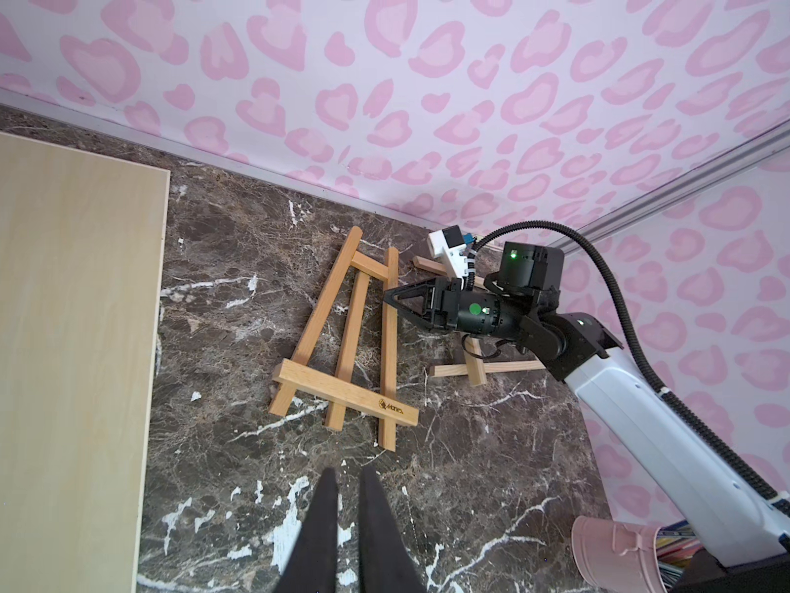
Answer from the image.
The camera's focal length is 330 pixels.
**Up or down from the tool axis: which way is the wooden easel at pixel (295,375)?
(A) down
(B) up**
(A) down

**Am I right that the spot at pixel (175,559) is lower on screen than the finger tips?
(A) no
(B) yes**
(B) yes

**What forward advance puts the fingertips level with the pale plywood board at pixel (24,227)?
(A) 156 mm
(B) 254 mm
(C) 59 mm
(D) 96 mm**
(B) 254 mm

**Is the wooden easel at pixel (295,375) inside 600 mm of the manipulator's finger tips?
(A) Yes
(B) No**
(A) Yes

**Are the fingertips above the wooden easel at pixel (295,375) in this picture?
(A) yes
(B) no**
(B) no

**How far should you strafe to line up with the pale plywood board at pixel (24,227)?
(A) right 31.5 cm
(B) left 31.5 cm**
(B) left 31.5 cm

